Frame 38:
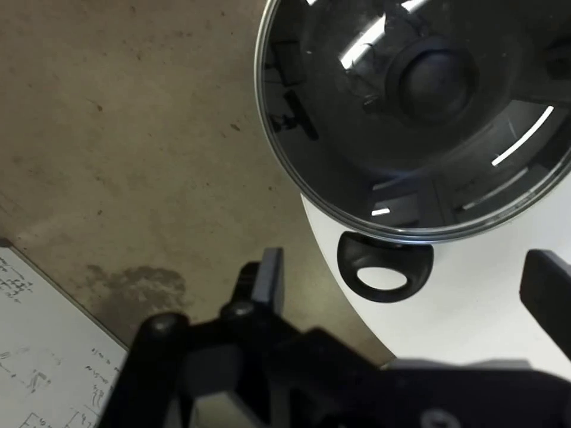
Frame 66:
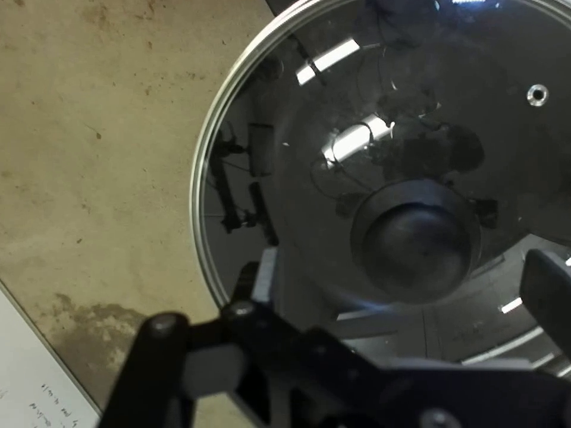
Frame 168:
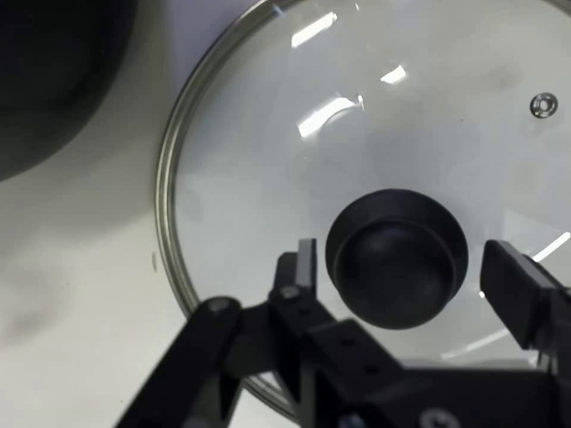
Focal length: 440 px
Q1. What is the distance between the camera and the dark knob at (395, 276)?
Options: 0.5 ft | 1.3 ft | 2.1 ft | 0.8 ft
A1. 0.5 ft

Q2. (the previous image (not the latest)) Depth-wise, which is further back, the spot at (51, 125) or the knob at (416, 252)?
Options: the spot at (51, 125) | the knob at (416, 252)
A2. the spot at (51, 125)

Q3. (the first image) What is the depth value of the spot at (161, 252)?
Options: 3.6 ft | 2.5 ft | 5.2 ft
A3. 5.2 ft

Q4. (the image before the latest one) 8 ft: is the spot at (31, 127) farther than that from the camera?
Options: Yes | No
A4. No

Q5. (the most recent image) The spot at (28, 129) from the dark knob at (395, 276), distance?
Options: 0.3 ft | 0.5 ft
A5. 0.5 ft

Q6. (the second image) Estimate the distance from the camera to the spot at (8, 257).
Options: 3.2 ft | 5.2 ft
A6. 5.2 ft

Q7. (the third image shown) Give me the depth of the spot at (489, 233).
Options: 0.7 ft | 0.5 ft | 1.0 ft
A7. 0.7 ft

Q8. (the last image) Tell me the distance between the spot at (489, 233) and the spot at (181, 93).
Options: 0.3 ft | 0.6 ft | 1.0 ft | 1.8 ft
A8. 0.6 ft

